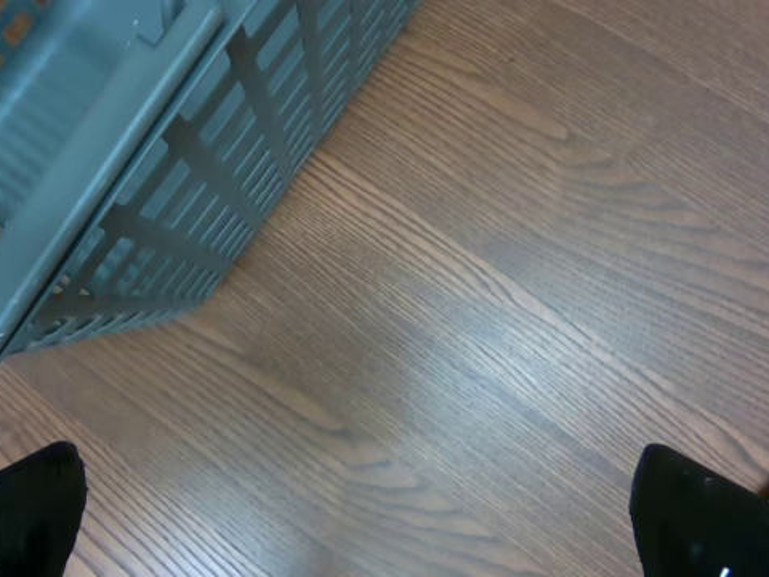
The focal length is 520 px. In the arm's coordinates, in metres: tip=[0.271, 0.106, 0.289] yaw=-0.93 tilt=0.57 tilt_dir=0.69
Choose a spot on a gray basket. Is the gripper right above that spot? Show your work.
Gray basket: pixel (71, 146)
Spot straight below the gripper: (360, 382)
Gap right in the image ≈ -0.076 m
Gap up in the image ≈ 0.077 m
Image right, in the arm's axes = (cos(yaw), sin(yaw)) = (cos(-0.93), sin(-0.93)) = (0.598, -0.802)
Image up, in the arm's axes = (-sin(yaw), cos(yaw)) = (0.802, 0.598)
Move = gap right × image right + gap up × image up = -0.076 × (0.598, -0.802) + 0.077 × (0.802, 0.598) = (0.016, 0.107) m
Target = tip + move = (0.271, 0.106) + (0.016, 0.107) = (0.287, 0.213) m
Length of the move = √(0.016² + 0.107²) = 0.108 m
Lined up (within 0.02 m)? 0.108 ≥ 0.02, so no
